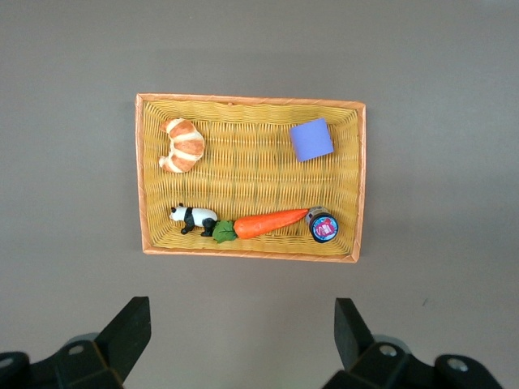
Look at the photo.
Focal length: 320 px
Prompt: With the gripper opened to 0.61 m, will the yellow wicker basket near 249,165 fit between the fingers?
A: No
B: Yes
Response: B

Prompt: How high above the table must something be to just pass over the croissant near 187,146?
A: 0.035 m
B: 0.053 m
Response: B

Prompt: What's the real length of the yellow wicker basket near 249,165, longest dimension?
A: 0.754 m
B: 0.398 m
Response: B

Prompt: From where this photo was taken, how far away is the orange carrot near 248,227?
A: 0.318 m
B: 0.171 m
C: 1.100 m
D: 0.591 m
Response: D

